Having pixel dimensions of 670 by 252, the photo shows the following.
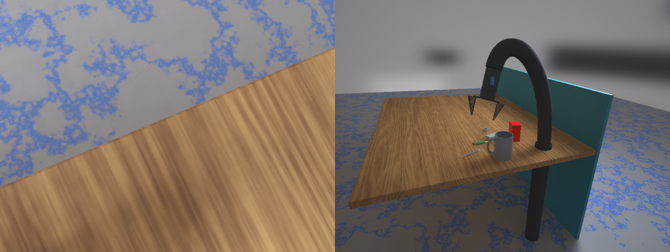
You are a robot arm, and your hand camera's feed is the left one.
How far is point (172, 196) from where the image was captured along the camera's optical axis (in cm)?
32.3

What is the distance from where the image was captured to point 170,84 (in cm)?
104.7

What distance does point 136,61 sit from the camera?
3.449 feet

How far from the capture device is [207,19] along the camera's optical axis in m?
1.113

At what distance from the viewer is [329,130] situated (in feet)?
1.175

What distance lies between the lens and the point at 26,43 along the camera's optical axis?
1.025 meters

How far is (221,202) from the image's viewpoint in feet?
1.073

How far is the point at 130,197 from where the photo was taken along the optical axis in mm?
318

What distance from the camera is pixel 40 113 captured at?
0.982 meters

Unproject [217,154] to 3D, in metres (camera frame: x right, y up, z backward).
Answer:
(0.037, -0.021, -0.338)
